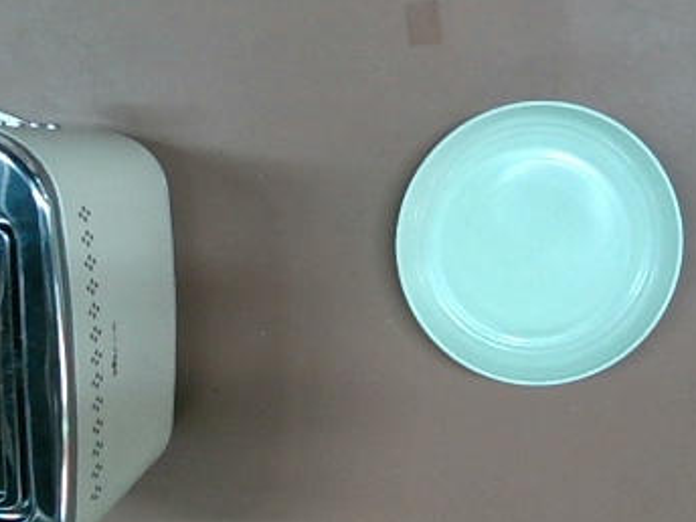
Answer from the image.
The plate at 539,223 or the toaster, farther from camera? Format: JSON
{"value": "plate"}
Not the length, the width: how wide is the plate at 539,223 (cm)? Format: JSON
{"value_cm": 19.9}
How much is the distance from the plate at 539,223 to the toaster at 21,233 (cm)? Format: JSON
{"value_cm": 32.6}
